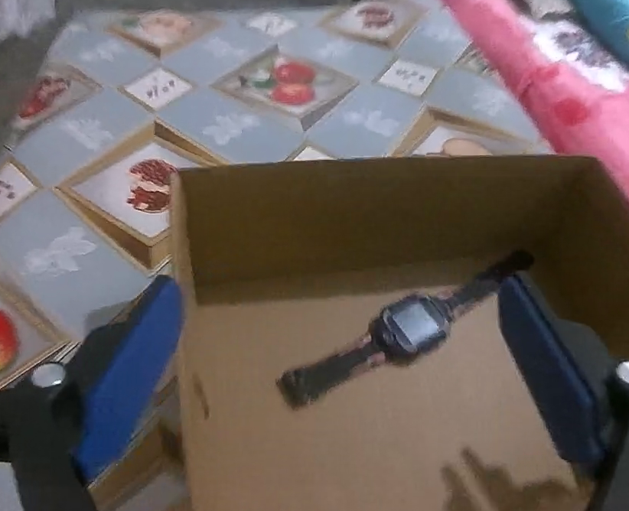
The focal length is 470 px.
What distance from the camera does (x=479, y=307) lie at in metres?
0.349

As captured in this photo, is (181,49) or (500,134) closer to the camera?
(500,134)

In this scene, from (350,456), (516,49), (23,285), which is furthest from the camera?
(516,49)

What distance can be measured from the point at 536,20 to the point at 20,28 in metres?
1.607

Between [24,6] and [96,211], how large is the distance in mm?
1521

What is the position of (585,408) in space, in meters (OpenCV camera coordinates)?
(0.047, 0.030, 0.072)

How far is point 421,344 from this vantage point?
31.5 cm

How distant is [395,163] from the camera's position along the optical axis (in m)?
0.272

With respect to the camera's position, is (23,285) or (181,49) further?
(181,49)

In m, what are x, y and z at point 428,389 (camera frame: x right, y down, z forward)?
(0.075, 0.094, 0.307)

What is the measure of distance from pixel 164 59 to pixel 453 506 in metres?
0.523

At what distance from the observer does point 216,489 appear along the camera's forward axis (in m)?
0.252

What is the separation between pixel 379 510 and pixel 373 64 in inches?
19.14

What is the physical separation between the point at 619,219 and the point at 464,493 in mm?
215

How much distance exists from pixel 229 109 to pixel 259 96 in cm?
3.9

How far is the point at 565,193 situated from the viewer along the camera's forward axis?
0.329 m

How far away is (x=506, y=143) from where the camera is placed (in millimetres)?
455

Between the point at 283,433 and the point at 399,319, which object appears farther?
the point at 399,319

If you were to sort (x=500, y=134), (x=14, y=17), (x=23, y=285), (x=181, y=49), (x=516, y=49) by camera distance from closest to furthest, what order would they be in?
(x=23, y=285)
(x=500, y=134)
(x=181, y=49)
(x=516, y=49)
(x=14, y=17)

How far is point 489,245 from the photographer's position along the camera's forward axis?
363 mm

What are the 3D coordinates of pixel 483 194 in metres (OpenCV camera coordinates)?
(0.117, -0.040, 0.311)

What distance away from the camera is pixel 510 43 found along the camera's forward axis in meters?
0.575

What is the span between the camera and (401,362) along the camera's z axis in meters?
0.318
